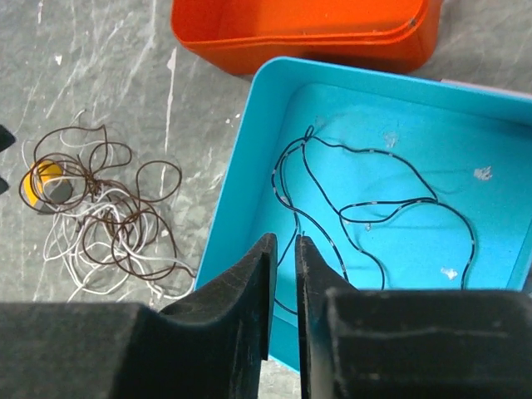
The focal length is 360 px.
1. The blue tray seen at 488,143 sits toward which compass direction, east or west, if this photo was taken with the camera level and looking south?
West
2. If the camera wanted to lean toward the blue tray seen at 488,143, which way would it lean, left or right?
Right
